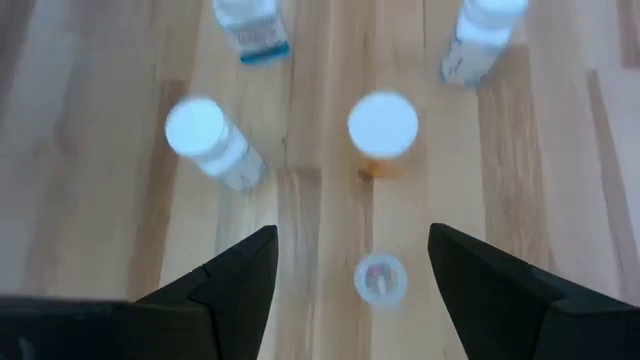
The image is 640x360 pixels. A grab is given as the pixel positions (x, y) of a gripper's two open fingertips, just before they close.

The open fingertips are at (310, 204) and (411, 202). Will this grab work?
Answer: No

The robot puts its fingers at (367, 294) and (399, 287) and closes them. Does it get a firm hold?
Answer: No

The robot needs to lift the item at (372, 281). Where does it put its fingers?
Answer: [[353, 307], [402, 248]]

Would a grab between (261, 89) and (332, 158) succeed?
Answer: No

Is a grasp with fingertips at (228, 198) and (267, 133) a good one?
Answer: No

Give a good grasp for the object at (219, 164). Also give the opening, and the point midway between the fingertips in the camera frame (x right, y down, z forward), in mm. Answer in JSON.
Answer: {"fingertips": [[188, 178], [245, 114]], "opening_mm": 62, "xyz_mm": [-76, -27, 233]}

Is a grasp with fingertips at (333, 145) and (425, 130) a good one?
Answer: Yes

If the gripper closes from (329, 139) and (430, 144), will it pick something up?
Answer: Yes

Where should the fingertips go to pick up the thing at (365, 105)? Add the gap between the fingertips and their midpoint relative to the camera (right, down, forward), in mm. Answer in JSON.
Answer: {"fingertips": [[335, 134], [425, 149]], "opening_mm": 67, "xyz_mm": [42, -31, 240]}

